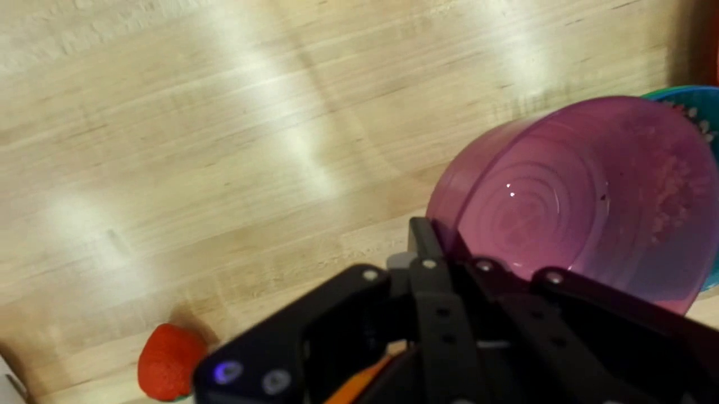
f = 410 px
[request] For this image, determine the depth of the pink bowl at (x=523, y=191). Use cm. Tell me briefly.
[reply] The pink bowl at (x=523, y=191) is at a depth of 19.8 centimetres.
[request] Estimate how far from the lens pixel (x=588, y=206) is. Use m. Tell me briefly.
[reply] In camera coordinates, pixel (x=588, y=206) has a depth of 0.200 metres.
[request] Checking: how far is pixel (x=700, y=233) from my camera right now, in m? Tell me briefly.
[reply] Pixel (x=700, y=233) lies at roughly 0.176 metres from the camera.
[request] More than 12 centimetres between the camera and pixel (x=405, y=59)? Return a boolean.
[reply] True
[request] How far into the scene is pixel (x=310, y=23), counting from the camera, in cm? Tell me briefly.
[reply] From where the picture was taken, pixel (x=310, y=23) is about 23.5 centimetres away.
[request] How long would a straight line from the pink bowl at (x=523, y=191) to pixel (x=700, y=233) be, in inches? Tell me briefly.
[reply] A string stretched from the pink bowl at (x=523, y=191) to pixel (x=700, y=233) would measure 2.9 inches.
